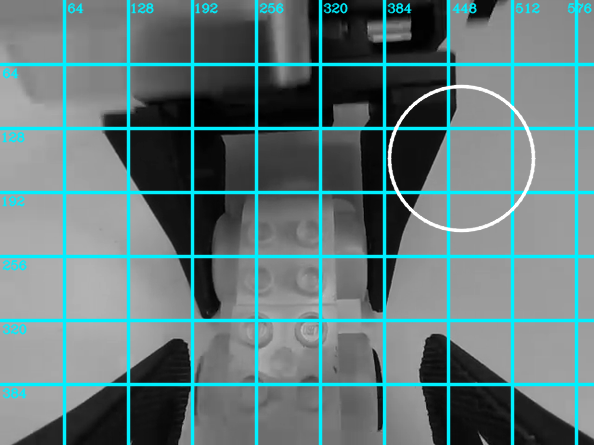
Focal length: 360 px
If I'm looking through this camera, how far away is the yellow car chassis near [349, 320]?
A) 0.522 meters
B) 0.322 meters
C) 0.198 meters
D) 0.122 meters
D)
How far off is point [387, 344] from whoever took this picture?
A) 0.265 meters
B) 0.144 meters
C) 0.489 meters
B)
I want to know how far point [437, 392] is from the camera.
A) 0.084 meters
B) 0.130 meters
A)
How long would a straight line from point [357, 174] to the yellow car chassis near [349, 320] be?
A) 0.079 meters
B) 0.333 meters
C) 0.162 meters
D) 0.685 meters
A)
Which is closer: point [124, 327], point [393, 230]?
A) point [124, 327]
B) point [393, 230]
B)
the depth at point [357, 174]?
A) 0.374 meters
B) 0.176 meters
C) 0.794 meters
B)
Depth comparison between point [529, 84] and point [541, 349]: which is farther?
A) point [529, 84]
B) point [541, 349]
A)
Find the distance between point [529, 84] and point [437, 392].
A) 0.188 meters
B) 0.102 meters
A)
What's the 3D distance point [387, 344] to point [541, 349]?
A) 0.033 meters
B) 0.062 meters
B)
